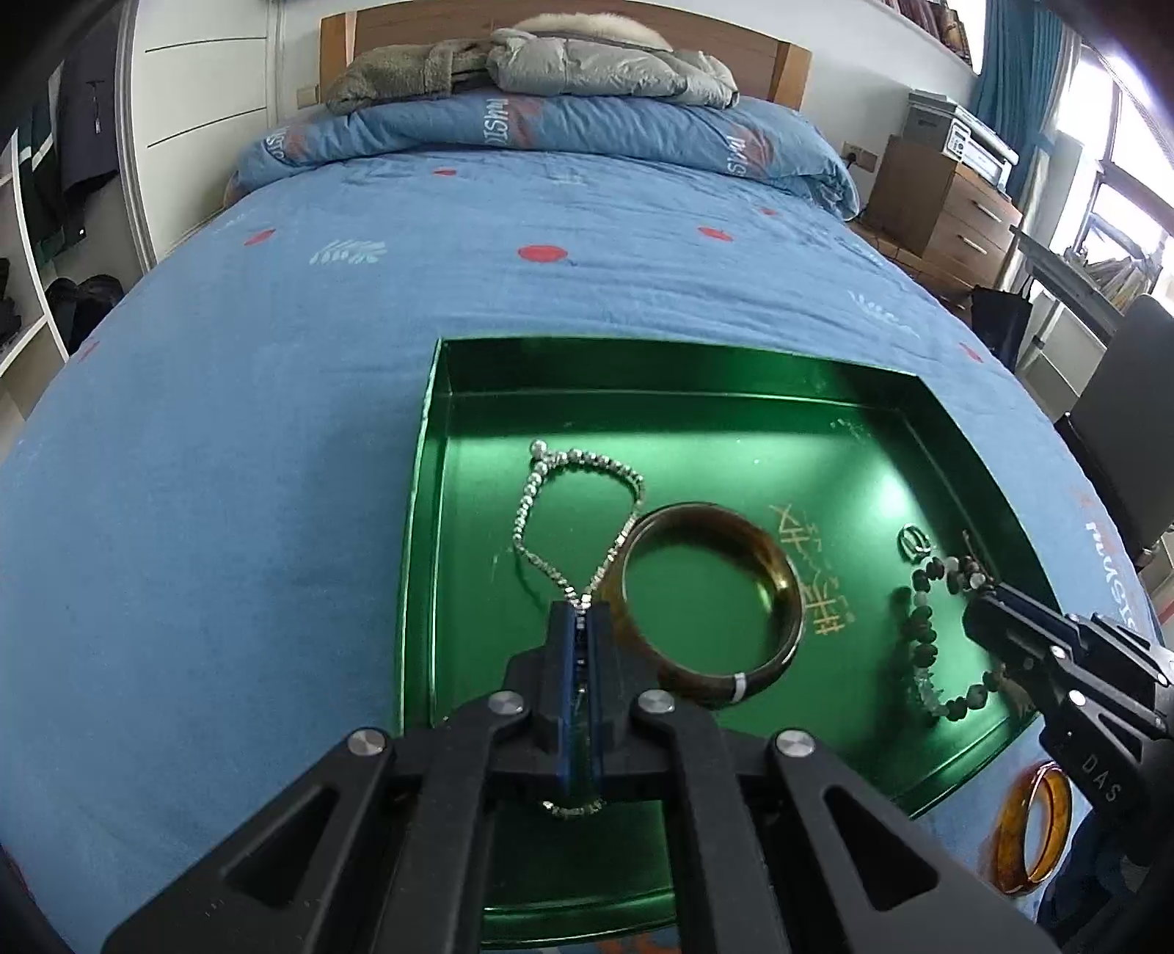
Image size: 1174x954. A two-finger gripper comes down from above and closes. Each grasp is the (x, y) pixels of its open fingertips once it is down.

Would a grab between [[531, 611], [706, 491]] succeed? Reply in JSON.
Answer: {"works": false, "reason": "slips"}

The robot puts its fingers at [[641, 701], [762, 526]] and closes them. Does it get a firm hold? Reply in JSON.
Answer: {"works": true}

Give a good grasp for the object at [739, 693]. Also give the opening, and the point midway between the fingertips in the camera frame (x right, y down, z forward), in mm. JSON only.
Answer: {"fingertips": [[613, 520], [802, 666]], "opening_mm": 90, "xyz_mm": [46, 36, 155]}

